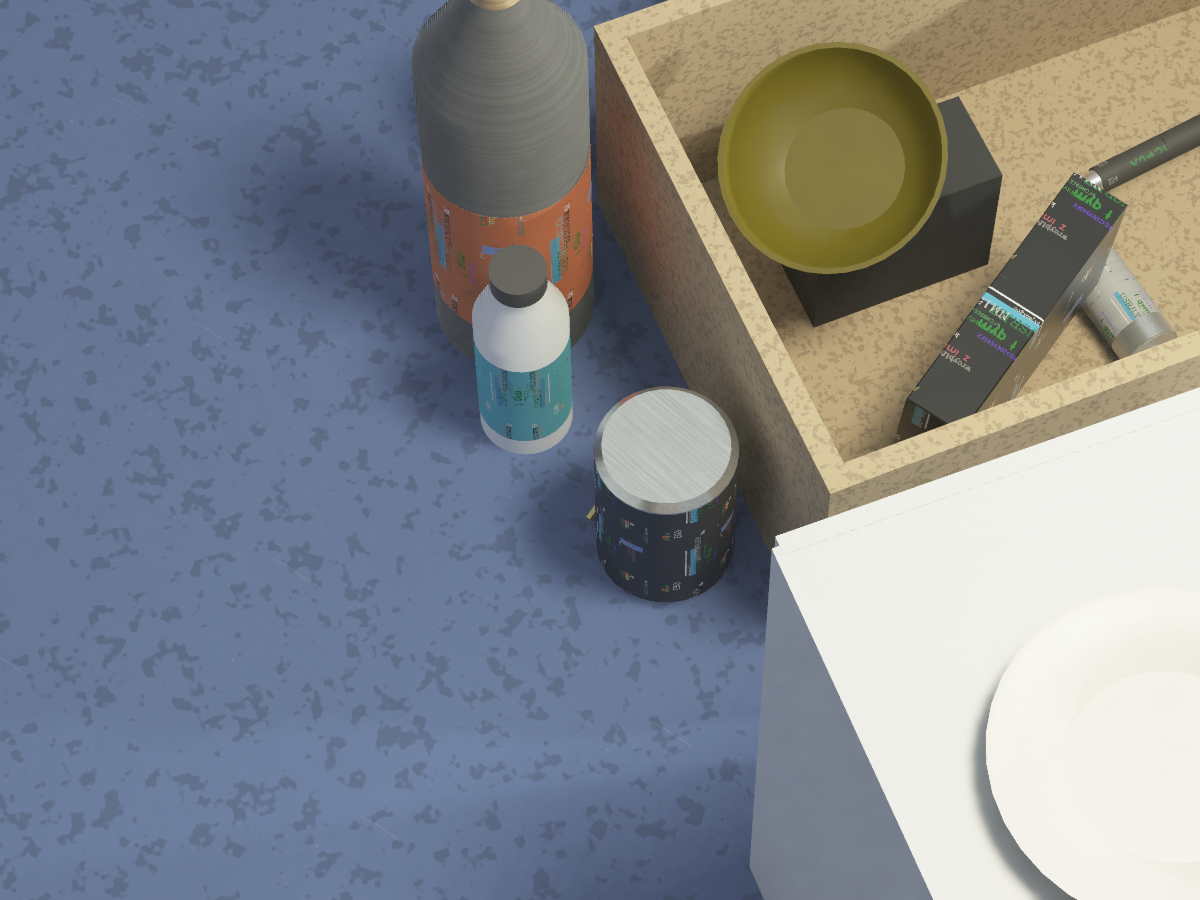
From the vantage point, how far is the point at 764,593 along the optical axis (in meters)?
1.857

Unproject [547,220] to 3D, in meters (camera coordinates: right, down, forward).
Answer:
(-0.027, -0.118, 1.801)

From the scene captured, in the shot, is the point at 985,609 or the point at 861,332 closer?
the point at 985,609

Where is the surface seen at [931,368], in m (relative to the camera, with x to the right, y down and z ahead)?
(0.169, -0.041, 1.781)

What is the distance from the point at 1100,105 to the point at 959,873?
71.8 cm

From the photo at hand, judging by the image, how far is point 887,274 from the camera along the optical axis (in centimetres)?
191.3

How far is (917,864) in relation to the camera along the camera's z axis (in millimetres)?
1402

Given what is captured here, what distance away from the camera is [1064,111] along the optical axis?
1999 mm

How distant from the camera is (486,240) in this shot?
71.25 inches

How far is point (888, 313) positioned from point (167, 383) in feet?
1.311

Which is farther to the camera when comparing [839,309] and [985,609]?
[839,309]

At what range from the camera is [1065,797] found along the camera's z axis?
1408mm

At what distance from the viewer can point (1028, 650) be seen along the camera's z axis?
56.27 inches

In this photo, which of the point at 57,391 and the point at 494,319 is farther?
the point at 57,391

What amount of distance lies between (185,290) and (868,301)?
14.97 inches

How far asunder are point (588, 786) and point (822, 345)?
291 millimetres

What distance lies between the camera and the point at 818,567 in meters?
1.466
